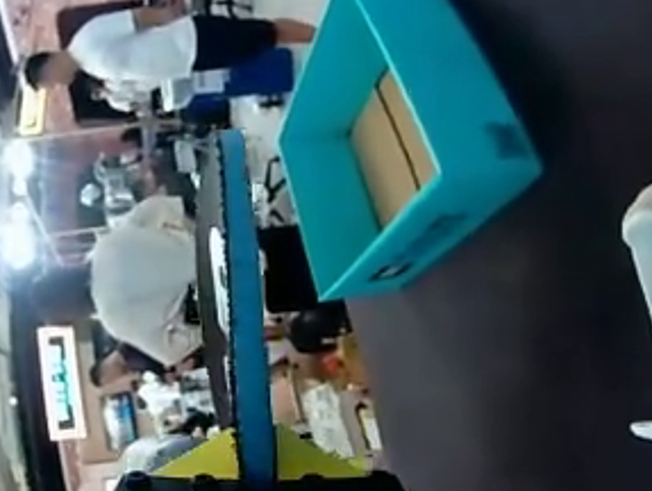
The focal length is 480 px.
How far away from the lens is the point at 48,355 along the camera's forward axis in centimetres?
644.1

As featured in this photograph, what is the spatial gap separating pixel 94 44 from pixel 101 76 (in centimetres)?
17.8

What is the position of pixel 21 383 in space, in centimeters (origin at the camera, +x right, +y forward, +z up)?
(-467.4, 612.8, -216.7)

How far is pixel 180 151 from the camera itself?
3.794m

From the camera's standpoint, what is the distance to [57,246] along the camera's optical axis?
20.753ft

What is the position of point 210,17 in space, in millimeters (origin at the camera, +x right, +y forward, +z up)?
(-540, 2114, 1129)

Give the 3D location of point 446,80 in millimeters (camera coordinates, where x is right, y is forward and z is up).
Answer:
(128, 465, 169)

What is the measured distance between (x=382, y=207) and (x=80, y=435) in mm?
7411

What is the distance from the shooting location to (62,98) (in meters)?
5.700

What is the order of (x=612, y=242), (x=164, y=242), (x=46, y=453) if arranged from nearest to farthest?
(x=612, y=242) → (x=164, y=242) → (x=46, y=453)

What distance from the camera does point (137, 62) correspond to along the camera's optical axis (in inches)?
77.61

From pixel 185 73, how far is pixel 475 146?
2.071m

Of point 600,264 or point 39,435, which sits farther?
point 39,435

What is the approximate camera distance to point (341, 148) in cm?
84.4

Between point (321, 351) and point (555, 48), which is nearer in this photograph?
point (555, 48)

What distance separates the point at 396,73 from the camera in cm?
44.7

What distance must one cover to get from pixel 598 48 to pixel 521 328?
1.040ft

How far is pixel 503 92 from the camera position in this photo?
491 mm

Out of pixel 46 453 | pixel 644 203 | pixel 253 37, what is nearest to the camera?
pixel 644 203

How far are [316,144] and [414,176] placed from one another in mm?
218

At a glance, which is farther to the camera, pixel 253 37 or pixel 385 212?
pixel 253 37

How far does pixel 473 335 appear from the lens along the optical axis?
23.98 inches

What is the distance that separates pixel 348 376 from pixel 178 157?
8.427ft
